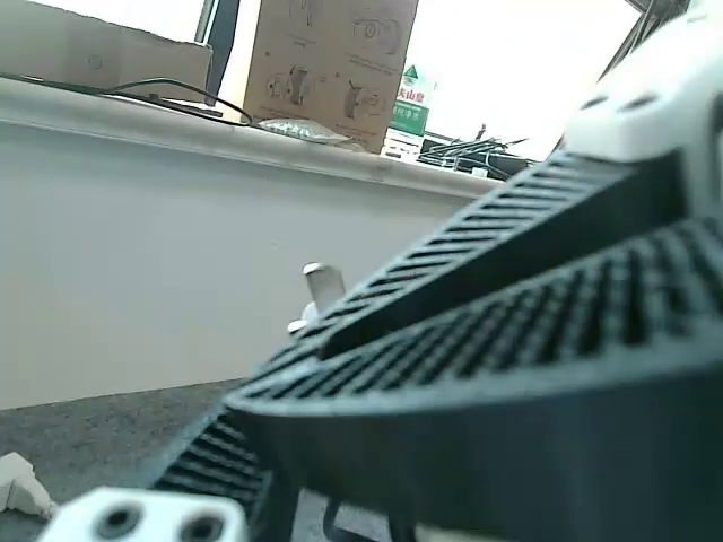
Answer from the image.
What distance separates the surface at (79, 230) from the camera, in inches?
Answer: About 16.7 in.
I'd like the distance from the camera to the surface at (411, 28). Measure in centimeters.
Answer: It's roughly 48.4 cm from the lens.
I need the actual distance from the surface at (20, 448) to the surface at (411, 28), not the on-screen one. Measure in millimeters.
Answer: ~484 mm
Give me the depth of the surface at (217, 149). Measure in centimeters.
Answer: 41.9 cm from the camera.
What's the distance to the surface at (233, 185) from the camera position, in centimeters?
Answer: I'd say 47.7 cm.
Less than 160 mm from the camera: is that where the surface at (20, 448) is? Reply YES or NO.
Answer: NO
